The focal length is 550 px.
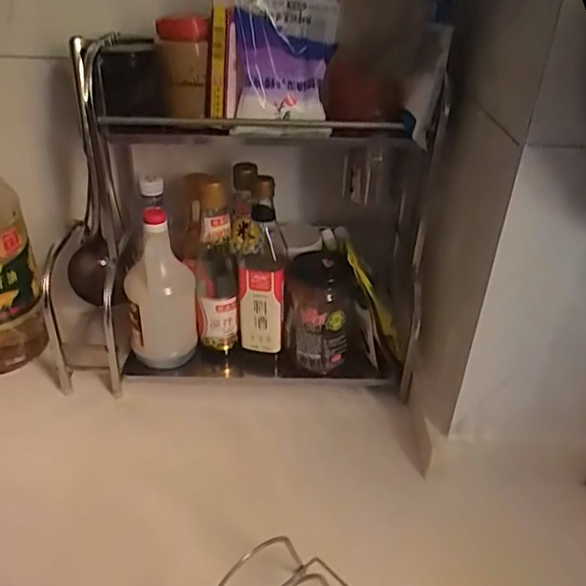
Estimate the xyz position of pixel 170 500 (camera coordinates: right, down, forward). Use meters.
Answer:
(-0.154, 0.261, 0.693)

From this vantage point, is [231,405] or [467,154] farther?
[231,405]

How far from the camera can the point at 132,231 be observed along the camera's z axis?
2.656 feet

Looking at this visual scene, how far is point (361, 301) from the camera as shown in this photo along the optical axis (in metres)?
0.723

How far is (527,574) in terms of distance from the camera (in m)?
0.621

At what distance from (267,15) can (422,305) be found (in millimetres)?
386

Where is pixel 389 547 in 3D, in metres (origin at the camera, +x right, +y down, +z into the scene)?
(0.109, 0.290, 0.635)

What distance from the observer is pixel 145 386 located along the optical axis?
753 mm

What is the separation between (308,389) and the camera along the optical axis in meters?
0.747

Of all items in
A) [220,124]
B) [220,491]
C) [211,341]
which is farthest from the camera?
[211,341]

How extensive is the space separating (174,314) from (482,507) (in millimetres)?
448

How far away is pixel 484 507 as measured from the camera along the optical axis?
63.8 centimetres

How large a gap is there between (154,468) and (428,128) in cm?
53.2

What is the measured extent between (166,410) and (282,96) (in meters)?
0.427

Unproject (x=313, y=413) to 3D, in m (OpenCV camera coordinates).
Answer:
(0.026, 0.157, 0.721)

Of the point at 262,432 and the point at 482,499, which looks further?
the point at 262,432

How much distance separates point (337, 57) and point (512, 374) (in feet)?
1.289

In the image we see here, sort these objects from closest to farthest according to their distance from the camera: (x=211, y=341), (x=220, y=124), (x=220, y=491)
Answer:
(x=220, y=124) → (x=220, y=491) → (x=211, y=341)

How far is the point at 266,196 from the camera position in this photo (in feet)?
2.194

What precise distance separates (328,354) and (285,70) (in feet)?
1.142

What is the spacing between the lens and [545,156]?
17.84 inches

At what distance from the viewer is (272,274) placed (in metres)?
0.691
